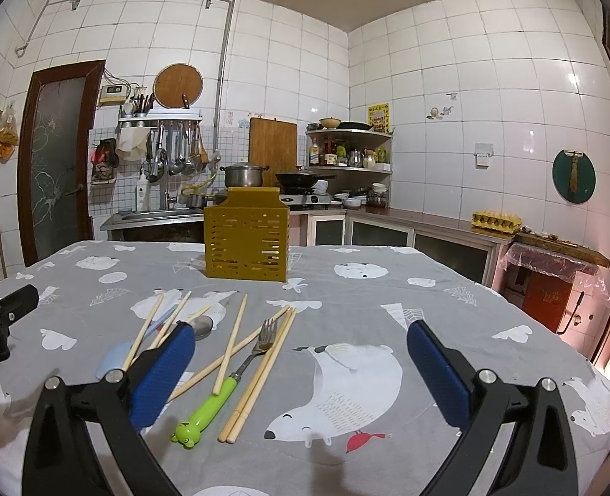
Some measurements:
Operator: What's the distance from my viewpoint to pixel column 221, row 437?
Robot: 0.14m
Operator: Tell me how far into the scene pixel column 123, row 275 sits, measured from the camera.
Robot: 0.42m
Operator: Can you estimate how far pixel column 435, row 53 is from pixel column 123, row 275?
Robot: 2.41m
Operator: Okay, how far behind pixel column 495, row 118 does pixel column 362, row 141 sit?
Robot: 0.86m
